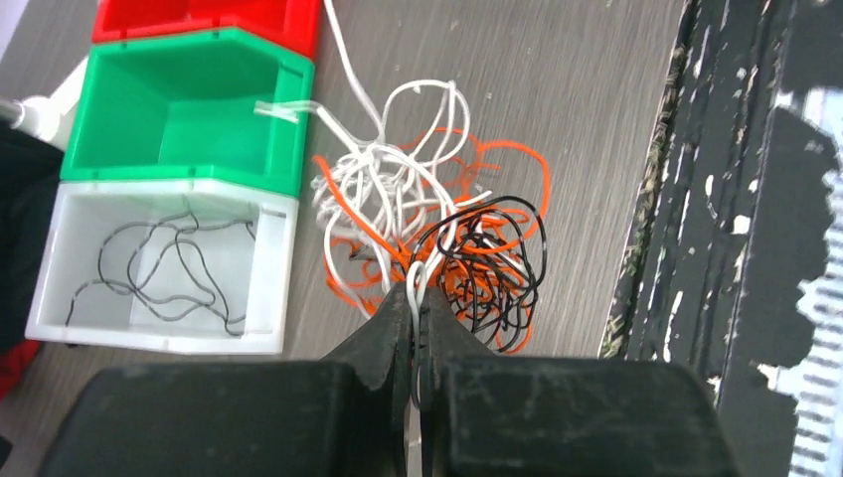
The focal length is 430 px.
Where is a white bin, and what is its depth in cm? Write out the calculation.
Location: (103, 305)
Edges: (45, 252), (289, 275)
Size in the image = sqrt((289 - 45)**2 + (275 - 252)**2) = 245 px
Real size ~ 18.4 cm
Distance = focal length * real size / size in the image = 430 * 18.4 / 245 = 32.3 cm
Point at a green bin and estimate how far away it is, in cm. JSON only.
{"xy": [168, 124], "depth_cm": 41.9}
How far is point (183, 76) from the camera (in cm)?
37.8
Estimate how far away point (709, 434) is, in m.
0.03
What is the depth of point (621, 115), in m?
0.33
